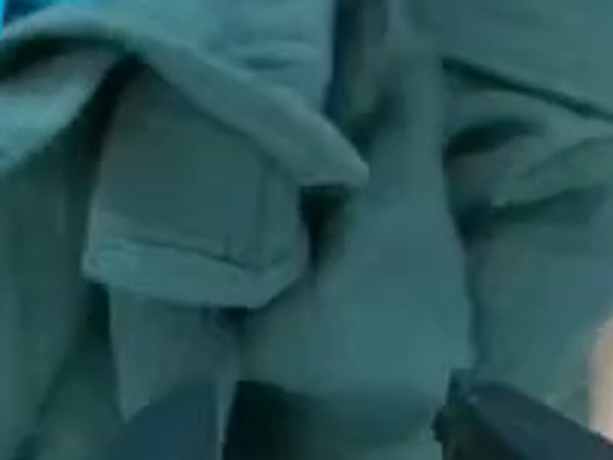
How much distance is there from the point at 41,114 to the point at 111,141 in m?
0.01

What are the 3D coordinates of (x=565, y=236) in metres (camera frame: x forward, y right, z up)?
(0.206, 0.053, -0.001)

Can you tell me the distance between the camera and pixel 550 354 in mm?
203

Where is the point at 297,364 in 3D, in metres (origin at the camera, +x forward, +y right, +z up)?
(0.187, -0.002, -0.025)

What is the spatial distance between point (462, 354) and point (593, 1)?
0.257ft

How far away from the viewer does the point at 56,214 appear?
199 mm

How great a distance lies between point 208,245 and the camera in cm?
18.5

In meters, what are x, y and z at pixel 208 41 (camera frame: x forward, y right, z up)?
(0.195, -0.020, 0.037)

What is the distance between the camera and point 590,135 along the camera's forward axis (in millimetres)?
200

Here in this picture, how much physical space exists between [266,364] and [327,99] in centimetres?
5.5

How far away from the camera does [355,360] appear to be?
18.6 cm

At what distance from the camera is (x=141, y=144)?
189 millimetres

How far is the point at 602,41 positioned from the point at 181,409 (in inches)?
5.79

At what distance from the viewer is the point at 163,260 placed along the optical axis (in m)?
0.18

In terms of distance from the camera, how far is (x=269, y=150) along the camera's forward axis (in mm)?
184

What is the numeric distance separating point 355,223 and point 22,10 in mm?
181

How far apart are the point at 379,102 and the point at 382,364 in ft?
0.18

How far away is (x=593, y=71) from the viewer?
20.5cm
